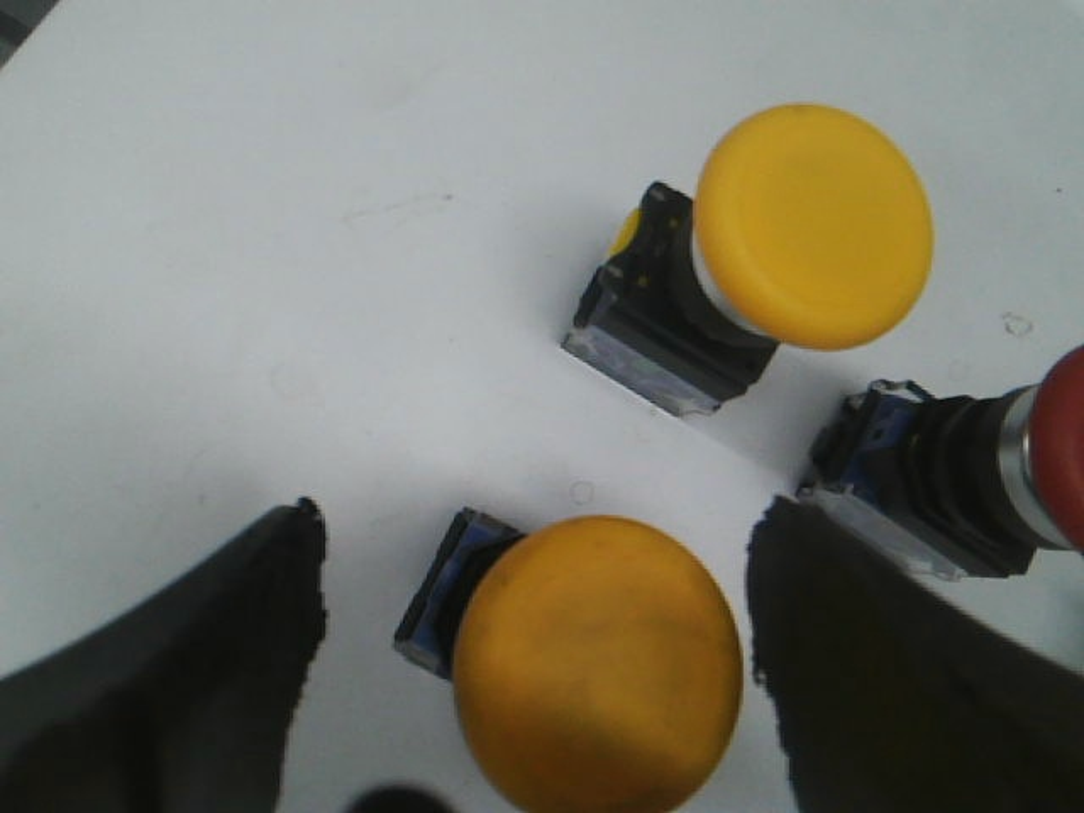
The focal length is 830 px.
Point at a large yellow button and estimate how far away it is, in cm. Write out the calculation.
Location: (810, 212)
Edges: (813, 105), (813, 348)
Span in the image = 348 − 105 = 243 px
True span ≈ 3.8 cm
Depth = focal length × true span ÷ span in the image = 830 × 3.8 ÷ 243 = 13.0 cm
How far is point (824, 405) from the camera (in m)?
0.204
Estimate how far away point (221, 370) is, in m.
0.172
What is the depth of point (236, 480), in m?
0.169
